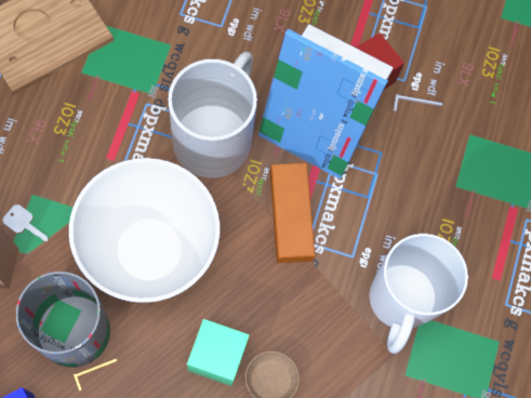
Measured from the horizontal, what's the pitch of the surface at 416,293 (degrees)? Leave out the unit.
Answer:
0
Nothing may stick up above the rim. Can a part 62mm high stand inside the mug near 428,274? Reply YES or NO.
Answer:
YES
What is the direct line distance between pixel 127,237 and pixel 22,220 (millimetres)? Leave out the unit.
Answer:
112
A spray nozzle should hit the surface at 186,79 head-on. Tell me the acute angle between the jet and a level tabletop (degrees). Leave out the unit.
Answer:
1
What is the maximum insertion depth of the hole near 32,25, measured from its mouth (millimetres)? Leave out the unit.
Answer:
6
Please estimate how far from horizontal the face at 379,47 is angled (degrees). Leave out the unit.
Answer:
0
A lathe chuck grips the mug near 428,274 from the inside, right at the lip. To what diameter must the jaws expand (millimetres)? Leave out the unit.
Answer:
73
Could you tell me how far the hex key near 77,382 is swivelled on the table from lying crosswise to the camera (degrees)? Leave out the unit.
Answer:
23
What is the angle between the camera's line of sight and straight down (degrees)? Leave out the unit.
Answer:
20
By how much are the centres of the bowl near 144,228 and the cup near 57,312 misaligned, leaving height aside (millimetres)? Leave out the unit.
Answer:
113
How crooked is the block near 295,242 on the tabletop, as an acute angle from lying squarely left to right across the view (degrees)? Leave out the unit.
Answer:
86
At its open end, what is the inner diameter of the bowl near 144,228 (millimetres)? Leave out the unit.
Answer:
136
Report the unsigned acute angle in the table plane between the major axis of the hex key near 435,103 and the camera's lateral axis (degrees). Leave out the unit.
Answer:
10
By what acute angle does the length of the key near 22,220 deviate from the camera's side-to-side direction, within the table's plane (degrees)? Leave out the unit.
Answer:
36
